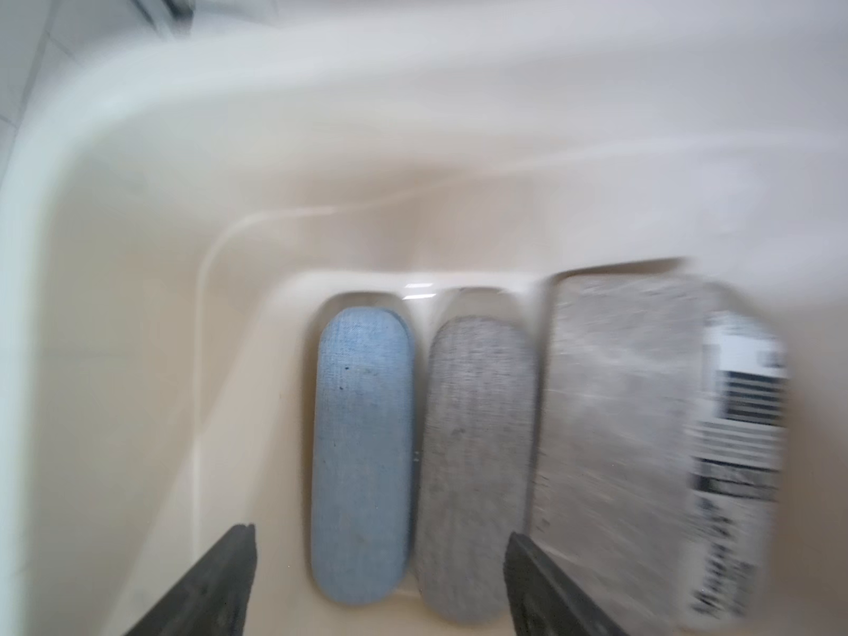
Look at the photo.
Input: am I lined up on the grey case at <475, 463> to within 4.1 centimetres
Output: nope
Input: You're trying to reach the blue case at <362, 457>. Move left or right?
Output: left
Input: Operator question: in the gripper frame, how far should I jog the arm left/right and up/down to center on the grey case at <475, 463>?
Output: right: 5.0 centimetres; down: 5.9 centimetres
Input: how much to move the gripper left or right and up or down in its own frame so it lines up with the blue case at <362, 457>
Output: left: 1.2 centimetres; down: 6.1 centimetres
